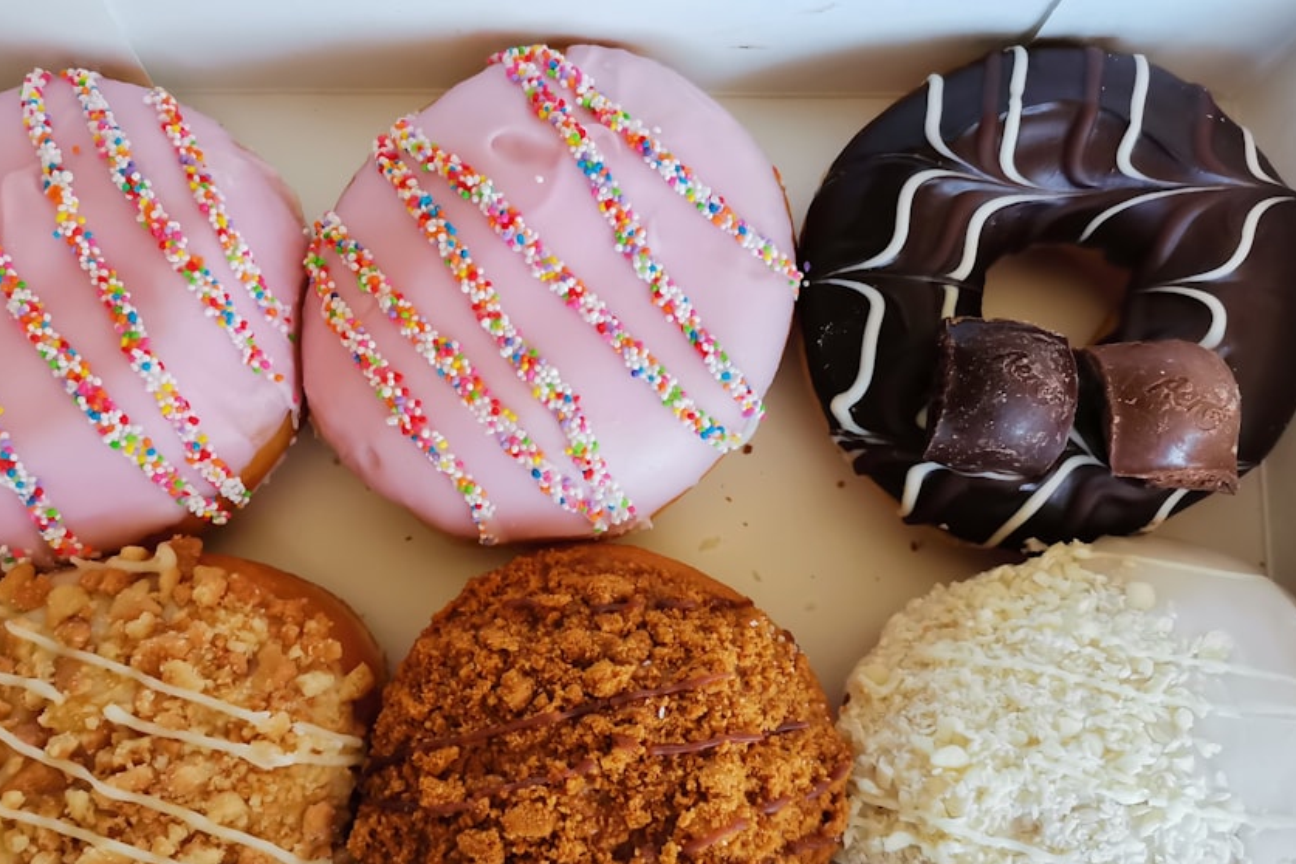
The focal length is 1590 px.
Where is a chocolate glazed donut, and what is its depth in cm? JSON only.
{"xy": [1016, 198], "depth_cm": 28.6}
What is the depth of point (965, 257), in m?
0.285
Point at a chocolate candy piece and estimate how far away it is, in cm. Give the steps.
Pixel: (1001, 398)
Edge pixels: (984, 473), (1019, 321)
Apparent size = sqrt((1019 - 984)**2 + (473 - 321)**2) = 156 px
True size ~ 2.6 cm
Distance from the camera = focal length * true size / apparent size = 1590 * 2.6 / 156 = 26.5 cm
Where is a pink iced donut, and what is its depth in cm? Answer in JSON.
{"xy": [64, 325], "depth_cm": 26.5}
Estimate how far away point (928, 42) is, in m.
0.298
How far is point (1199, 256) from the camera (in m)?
0.285
